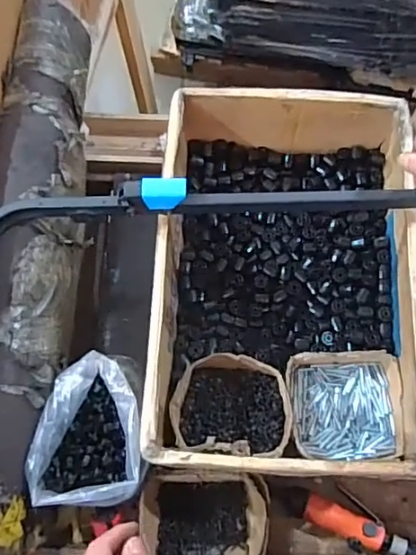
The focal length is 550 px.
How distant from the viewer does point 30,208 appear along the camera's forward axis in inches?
27.66

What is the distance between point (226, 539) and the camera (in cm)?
77.6

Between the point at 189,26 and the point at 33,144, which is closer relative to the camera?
the point at 33,144

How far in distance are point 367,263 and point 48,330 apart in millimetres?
465

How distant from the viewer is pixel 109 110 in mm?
1366

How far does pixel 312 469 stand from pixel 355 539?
202 millimetres

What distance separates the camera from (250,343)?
32.23 inches

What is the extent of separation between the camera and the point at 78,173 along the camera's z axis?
0.799 meters

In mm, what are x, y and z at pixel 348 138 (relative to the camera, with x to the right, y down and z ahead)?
(231, -229, 894)

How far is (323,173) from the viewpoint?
0.895 m

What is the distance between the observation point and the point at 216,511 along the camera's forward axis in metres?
0.789

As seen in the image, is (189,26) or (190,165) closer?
(190,165)

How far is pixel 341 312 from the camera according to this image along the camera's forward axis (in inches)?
32.19

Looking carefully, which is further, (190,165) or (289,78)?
(289,78)

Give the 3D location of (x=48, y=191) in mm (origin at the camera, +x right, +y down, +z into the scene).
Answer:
(-215, -116, 749)

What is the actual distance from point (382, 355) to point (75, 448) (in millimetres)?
436

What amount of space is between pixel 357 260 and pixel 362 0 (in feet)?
2.931

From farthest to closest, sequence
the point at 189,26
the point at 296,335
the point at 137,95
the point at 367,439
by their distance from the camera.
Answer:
the point at 189,26, the point at 137,95, the point at 296,335, the point at 367,439

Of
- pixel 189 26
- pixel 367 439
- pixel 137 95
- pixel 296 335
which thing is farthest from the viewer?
pixel 189 26

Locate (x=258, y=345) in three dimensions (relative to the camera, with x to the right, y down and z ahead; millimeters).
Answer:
(76, 102, 816)

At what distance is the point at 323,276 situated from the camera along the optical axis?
83.6 centimetres

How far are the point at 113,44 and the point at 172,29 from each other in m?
0.468

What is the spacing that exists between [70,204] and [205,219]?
244mm
